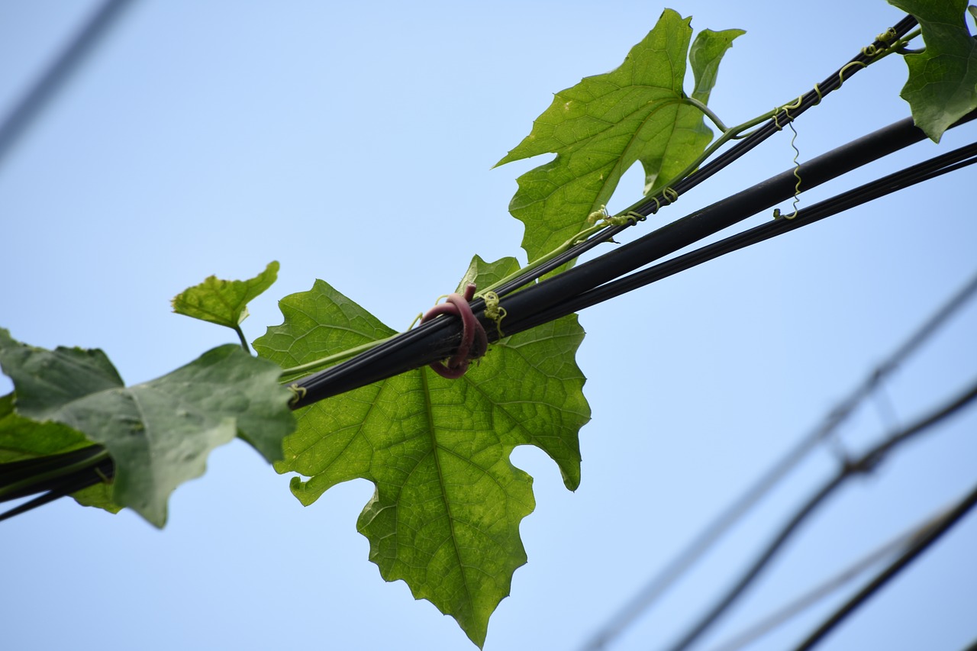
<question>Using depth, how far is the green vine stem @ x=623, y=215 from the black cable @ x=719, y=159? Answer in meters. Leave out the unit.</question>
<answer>0.045</answer>
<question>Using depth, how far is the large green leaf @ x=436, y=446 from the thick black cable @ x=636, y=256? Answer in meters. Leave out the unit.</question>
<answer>0.148</answer>
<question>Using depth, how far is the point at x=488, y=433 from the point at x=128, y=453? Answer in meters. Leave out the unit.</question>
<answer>0.214</answer>
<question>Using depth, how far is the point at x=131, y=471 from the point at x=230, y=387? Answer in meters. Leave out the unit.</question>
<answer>0.046</answer>
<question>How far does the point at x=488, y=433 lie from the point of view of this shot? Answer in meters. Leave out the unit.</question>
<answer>0.550</answer>
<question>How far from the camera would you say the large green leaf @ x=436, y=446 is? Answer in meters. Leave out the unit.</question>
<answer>0.548</answer>
